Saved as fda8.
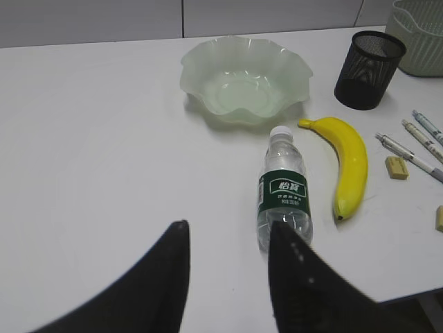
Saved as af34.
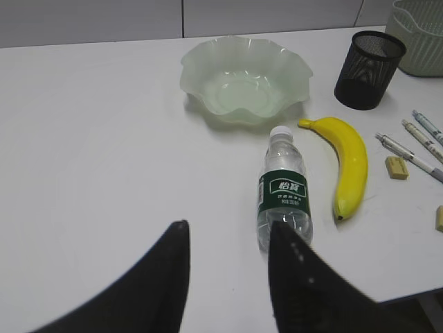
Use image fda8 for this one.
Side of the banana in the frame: right.
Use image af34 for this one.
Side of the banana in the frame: right.
